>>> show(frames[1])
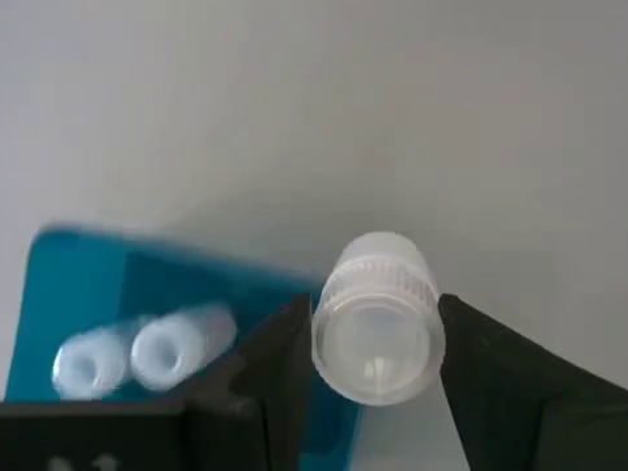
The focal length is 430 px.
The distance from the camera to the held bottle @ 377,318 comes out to 87 mm.
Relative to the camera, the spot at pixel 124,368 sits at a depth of 233 mm.
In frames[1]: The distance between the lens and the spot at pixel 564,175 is 228 mm.
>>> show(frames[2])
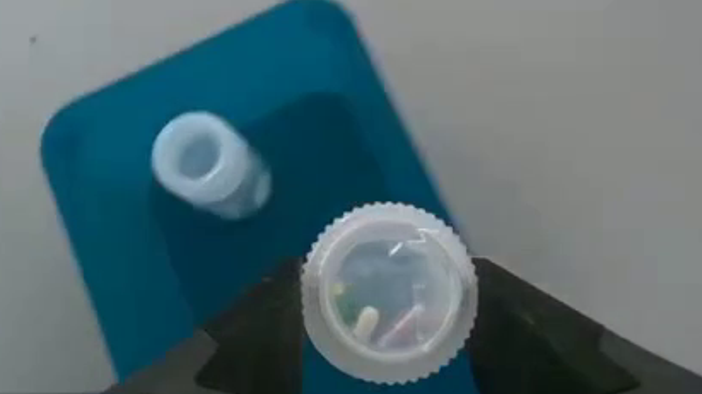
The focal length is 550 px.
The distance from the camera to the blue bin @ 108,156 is 233 mm.
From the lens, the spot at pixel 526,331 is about 77 mm away.
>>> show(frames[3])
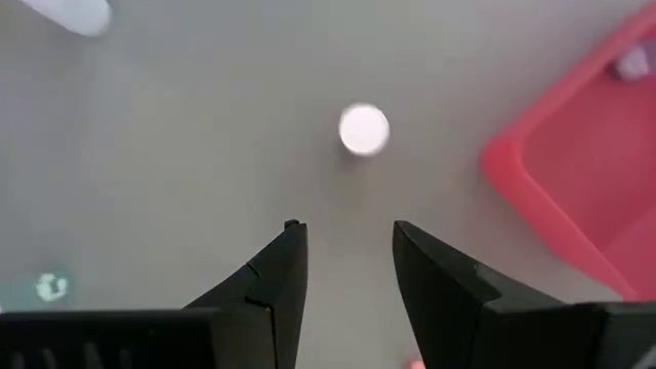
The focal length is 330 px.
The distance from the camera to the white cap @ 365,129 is 182 mm.
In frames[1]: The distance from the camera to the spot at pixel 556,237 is 230 mm.
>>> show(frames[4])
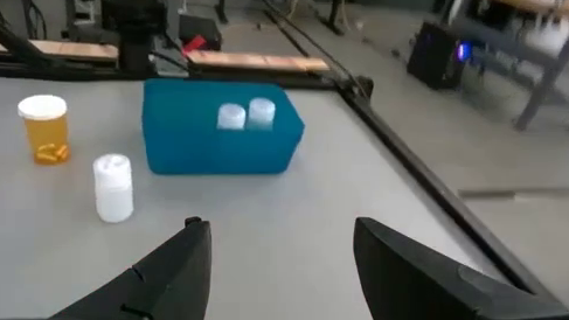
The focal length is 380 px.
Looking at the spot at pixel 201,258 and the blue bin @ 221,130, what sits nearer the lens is the spot at pixel 201,258.
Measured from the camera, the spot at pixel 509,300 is 65 mm away.
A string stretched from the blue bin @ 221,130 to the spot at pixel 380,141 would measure 308 mm.
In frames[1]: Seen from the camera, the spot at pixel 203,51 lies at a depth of 271 mm.
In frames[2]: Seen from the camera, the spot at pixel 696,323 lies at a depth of 244 mm.
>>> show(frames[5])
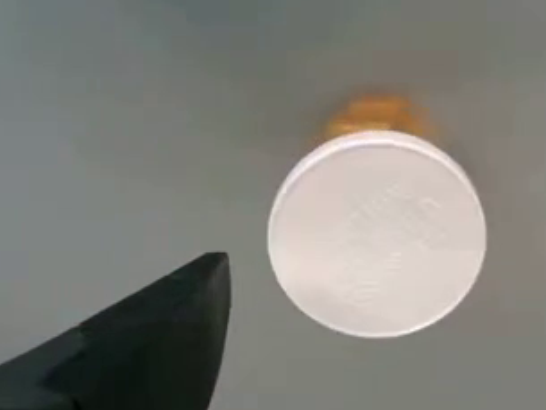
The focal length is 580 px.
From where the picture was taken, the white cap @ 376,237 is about 111 mm away.
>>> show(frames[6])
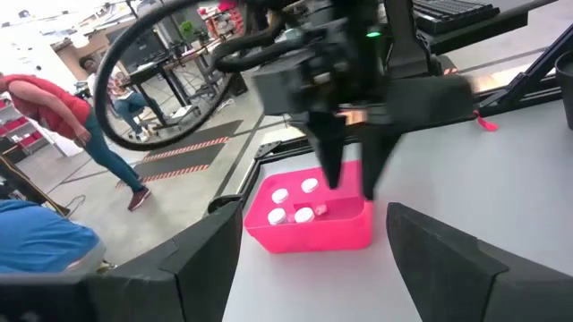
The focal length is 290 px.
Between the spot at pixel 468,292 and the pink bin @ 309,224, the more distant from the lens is the pink bin @ 309,224.
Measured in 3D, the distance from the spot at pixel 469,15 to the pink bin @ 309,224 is 740 mm.
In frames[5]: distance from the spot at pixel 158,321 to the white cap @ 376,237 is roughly 47 mm
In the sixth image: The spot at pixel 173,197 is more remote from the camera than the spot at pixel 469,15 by 1845 mm.
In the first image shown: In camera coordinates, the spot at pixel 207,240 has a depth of 273 mm.
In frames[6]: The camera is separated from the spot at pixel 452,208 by 392 mm.
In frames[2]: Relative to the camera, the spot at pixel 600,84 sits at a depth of 265 mm.
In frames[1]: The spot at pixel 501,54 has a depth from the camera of 234 mm.
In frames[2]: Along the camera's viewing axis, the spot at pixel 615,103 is 263 mm out.
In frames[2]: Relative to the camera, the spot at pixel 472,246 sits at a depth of 253 mm.
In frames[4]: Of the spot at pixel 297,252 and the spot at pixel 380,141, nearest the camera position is the spot at pixel 297,252.
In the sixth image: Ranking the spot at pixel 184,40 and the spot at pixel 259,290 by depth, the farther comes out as the spot at pixel 184,40.
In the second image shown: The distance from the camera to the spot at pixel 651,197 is 254 mm.
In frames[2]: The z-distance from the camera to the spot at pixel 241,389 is 61 mm.
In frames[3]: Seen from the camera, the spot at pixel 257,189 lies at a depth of 247 mm.
